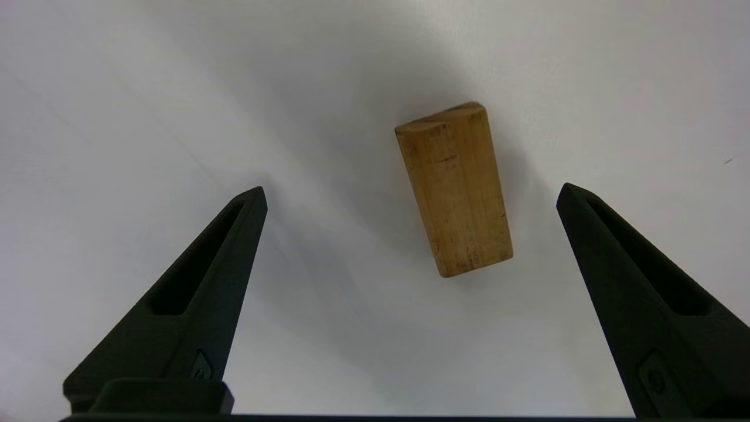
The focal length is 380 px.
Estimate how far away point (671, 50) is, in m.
0.129
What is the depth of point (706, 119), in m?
0.141
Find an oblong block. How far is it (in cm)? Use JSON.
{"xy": [453, 187], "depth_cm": 12.1}
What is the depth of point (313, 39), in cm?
12.0
